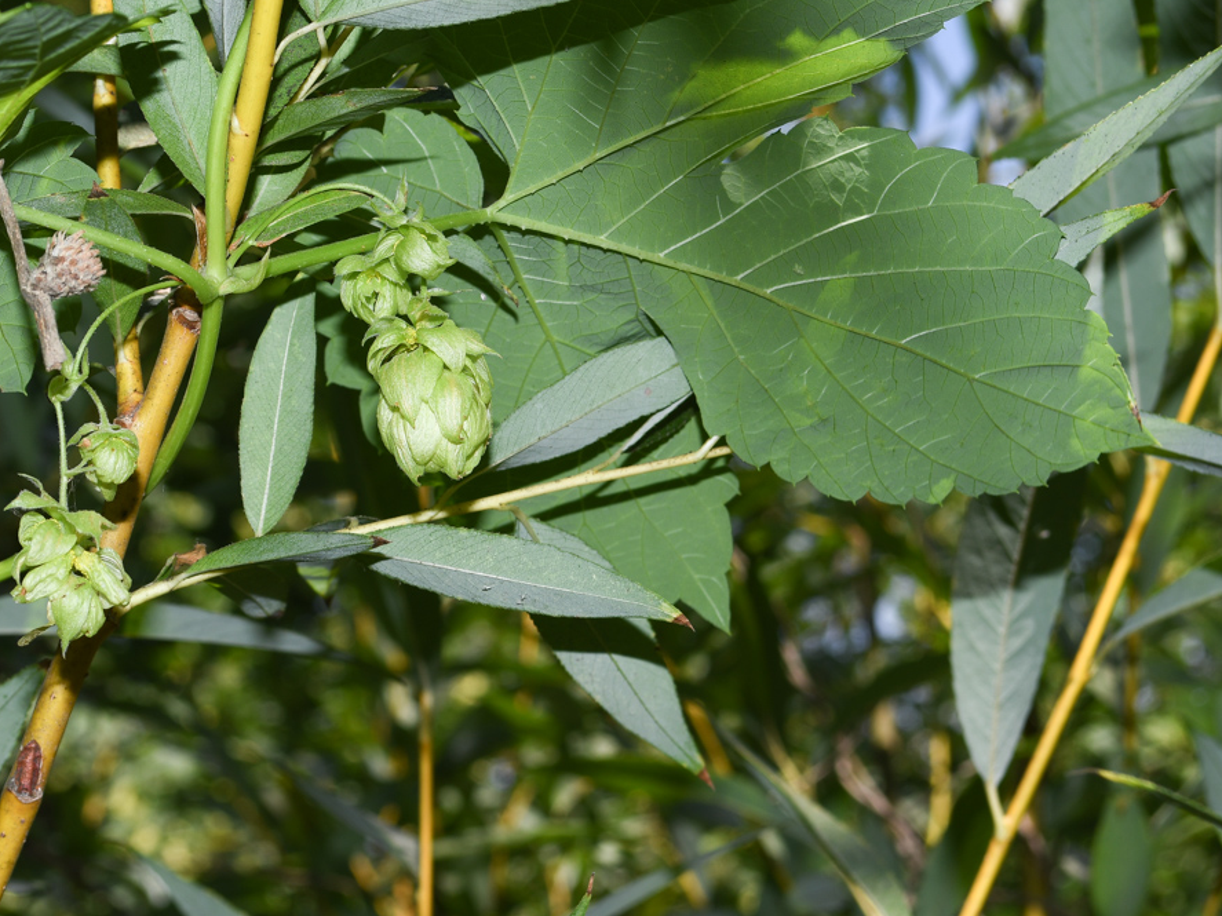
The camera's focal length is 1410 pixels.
The large serrated leaf at (791, 227), length end to end in cm? Roughly is fine. Leave out the unit.
12
The green hop cone at (430, 393), length end to end in cm? Roughly is fine. Leave out the unit.
3
How far from the camera would you say the green hop cone at (430, 393) is in cm? Roughly is fine. Leave out the unit.
21
How far is the green stem at (221, 159) from me, looking through this camera in cm? Roughly is fine. Leave out the unit.
20
Before I pick it up, is the green hop cone at (430, 393) wider than 4 centimeters? True or false?
False
